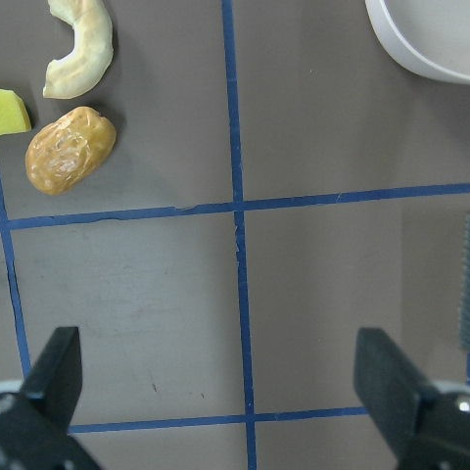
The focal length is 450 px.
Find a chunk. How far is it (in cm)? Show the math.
Location: (70, 149)
Opposite edges: (28, 179), (108, 119)
Span in the image = √((108 − 28)² + (179 − 119)²) = 100 px
True span ≈ 9.2 cm
Distance from the camera = focal length × true span ÷ span in the image = 450 × 9.2 ÷ 100 = 41.4 cm
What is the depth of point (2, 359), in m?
0.481
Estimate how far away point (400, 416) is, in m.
0.110
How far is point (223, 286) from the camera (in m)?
0.465
